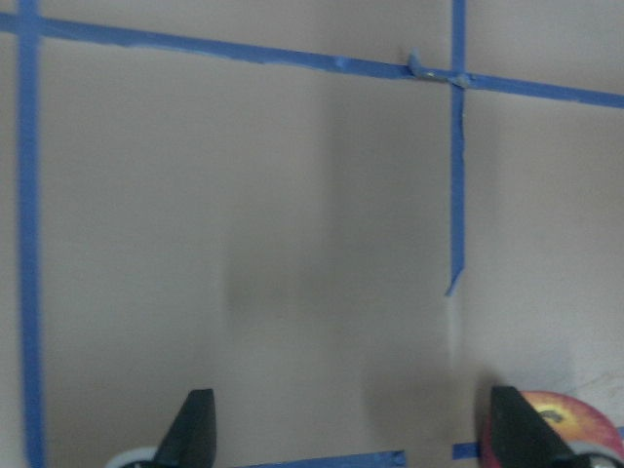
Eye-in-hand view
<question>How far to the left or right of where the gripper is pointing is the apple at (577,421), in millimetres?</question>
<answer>right 155 millimetres</answer>
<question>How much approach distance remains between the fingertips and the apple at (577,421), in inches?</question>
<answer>4.8 inches</answer>
